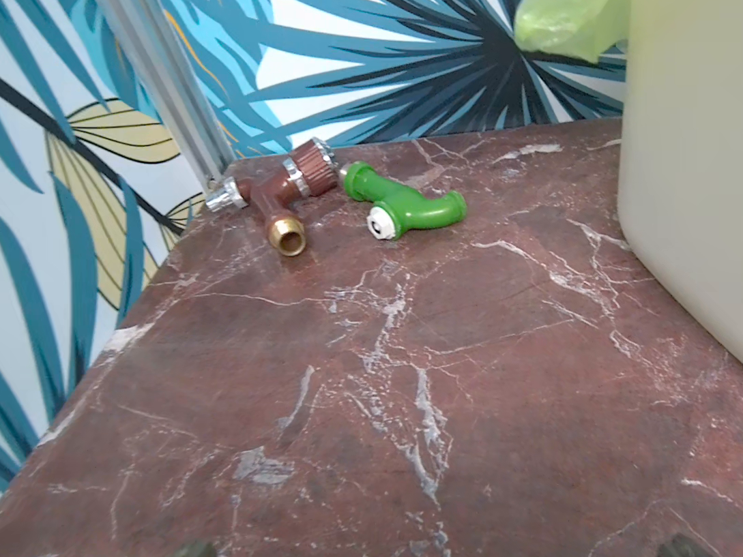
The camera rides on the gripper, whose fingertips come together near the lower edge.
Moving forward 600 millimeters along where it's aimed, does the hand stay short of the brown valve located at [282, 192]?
no
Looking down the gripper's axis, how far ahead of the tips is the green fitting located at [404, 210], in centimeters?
24.7 centimeters
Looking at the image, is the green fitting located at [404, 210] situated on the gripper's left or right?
left
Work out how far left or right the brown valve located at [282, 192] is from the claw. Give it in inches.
4.7 inches left
